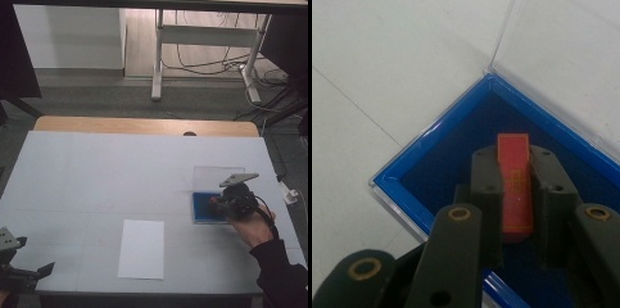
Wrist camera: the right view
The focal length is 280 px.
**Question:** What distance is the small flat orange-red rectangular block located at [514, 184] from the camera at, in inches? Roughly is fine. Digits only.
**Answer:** 4

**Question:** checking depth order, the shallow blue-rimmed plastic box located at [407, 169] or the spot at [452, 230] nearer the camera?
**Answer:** spot at [452, 230]

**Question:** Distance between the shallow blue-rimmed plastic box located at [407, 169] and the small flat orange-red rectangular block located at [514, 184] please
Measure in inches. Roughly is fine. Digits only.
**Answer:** 2

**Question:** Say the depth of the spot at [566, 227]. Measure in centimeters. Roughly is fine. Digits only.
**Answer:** 7

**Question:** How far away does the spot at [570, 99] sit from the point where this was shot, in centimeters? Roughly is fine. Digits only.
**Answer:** 16

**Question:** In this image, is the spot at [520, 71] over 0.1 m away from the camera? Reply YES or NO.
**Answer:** YES

